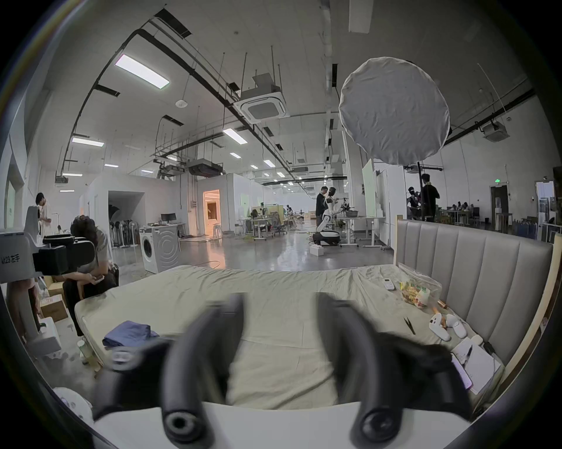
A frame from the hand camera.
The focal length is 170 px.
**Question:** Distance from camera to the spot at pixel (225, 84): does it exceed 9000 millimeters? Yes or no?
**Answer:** no

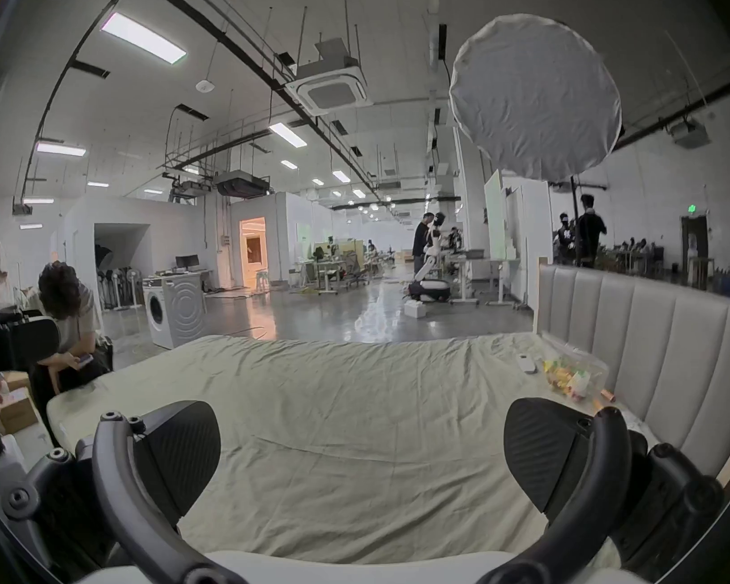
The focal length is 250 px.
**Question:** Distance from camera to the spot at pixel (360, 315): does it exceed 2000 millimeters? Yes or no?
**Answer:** yes

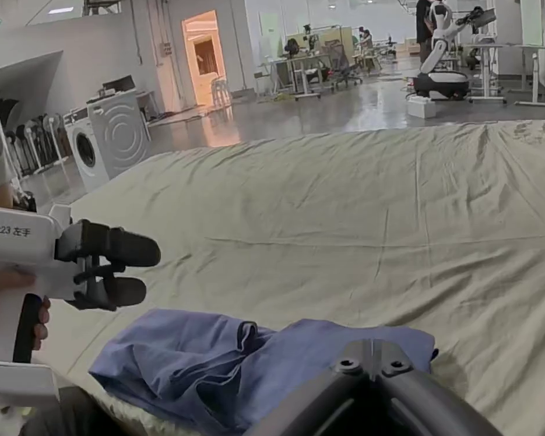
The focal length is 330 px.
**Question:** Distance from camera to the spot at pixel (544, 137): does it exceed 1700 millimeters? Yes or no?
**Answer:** no

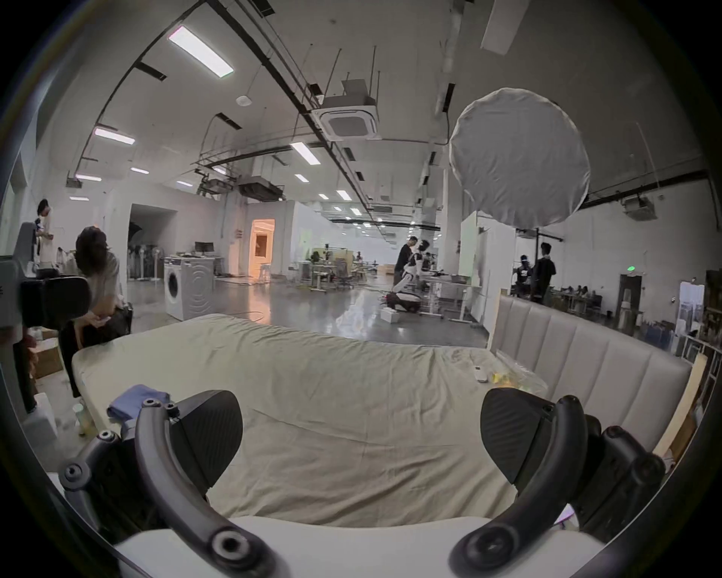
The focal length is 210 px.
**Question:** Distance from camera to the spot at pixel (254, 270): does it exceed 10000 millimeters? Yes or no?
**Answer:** no

